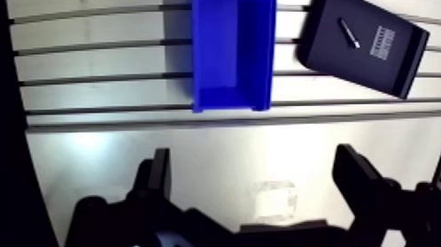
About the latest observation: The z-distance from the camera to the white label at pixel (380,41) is 50 centimetres.
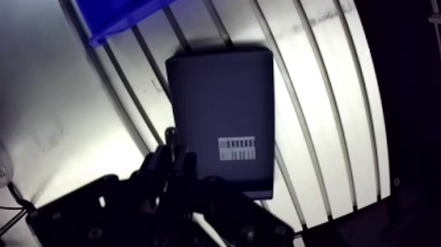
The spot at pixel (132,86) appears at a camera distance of 33 centimetres.
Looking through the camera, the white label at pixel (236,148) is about 35 centimetres away.
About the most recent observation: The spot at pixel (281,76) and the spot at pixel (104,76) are 24 centimetres apart.
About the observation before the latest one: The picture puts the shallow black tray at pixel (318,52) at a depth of 50 centimetres.
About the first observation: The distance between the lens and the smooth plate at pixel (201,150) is 54 centimetres.
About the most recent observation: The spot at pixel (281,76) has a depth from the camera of 31 centimetres.
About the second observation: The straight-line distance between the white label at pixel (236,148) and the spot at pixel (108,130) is 19 centimetres.
